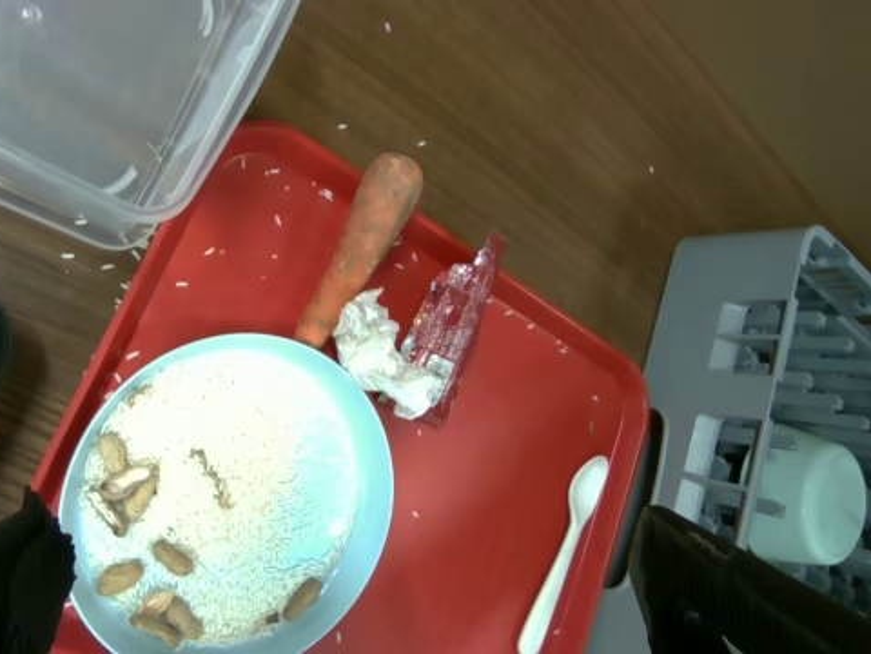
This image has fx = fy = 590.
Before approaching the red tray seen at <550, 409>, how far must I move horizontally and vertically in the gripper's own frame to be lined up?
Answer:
Shift 15.2 centimetres to the right and 18.1 centimetres down.
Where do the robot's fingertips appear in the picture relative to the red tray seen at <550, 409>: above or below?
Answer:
The robot's fingertips appear below the red tray seen at <550, 409> in the picture.
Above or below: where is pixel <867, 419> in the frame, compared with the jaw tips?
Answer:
In the frame, pixel <867, 419> is above the jaw tips.
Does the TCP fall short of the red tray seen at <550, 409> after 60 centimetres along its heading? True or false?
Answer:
false
